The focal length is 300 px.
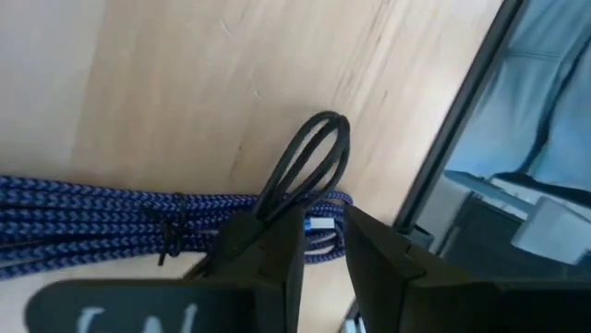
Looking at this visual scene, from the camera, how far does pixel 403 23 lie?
12.0 cm

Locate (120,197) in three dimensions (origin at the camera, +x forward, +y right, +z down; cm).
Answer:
(8.9, -5.3, 0.8)

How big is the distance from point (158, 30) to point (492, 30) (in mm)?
153

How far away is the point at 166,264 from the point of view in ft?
0.355

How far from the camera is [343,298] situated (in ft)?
0.581

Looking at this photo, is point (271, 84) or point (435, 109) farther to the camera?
point (435, 109)

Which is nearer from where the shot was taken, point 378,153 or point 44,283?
point 44,283

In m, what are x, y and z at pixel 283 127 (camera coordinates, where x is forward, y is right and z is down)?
(0.113, -0.005, -0.016)

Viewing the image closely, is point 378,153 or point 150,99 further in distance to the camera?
point 378,153

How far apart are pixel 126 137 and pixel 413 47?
116 millimetres

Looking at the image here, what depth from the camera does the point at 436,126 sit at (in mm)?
156

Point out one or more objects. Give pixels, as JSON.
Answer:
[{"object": "bundled blue braided cable", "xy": [102, 227]}]

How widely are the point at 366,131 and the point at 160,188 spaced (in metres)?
0.087

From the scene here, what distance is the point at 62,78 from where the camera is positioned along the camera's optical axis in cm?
7.6

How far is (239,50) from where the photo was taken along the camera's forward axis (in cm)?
9.4

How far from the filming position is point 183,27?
84 millimetres

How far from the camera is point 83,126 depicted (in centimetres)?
8.2

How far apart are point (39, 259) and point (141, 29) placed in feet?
0.232
